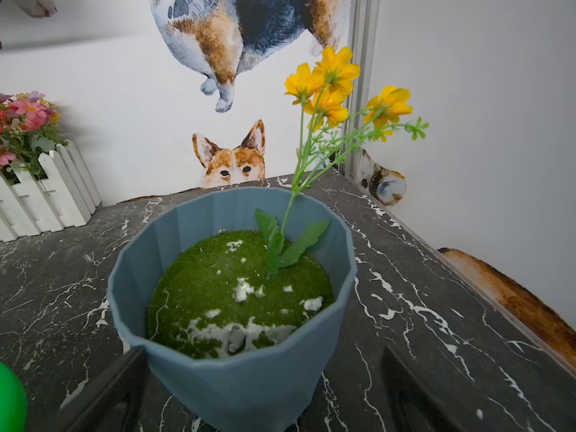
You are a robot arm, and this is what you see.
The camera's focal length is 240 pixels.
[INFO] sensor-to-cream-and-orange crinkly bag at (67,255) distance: Not visible
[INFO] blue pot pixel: (239,374)
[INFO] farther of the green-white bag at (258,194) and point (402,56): Not visible
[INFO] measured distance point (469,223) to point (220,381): 13.7 in
